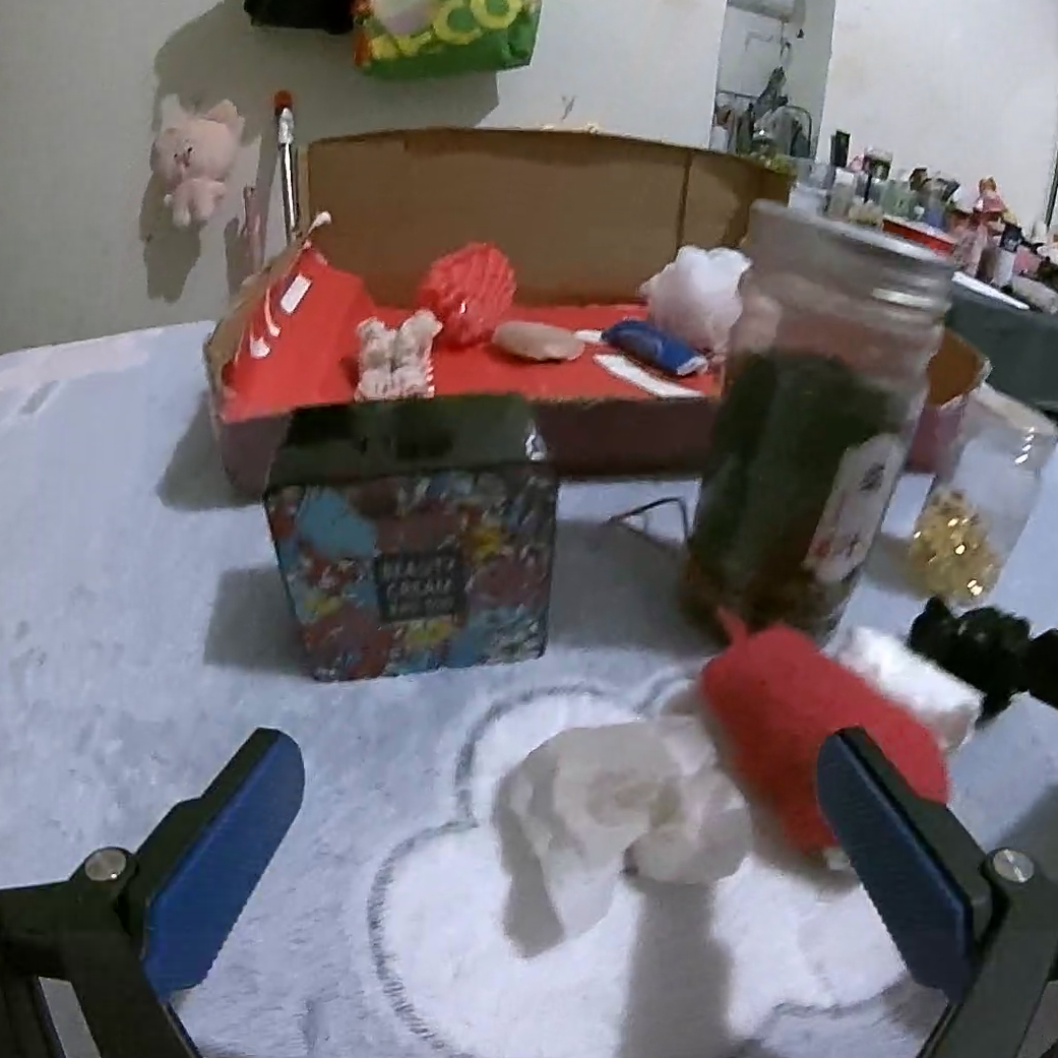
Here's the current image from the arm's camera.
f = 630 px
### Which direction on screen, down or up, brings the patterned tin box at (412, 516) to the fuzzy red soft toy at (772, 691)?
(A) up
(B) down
B

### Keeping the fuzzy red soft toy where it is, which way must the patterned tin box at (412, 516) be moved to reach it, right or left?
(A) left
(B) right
B

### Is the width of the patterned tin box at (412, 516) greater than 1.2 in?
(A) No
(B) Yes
B

